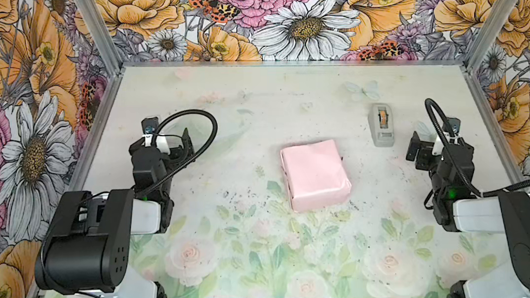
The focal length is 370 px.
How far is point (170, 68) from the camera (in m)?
1.251
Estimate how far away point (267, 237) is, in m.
0.871
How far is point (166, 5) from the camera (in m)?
1.117
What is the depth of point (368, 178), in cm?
98.1
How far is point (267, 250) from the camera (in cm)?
85.4
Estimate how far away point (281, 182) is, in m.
0.964
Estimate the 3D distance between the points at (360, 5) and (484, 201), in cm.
68.1
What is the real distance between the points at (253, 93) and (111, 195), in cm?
68.3
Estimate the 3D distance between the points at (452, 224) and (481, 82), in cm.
71.6
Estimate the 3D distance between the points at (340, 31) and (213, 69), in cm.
44.0
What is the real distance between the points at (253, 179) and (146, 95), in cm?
45.3
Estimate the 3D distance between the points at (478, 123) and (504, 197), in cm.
65.0
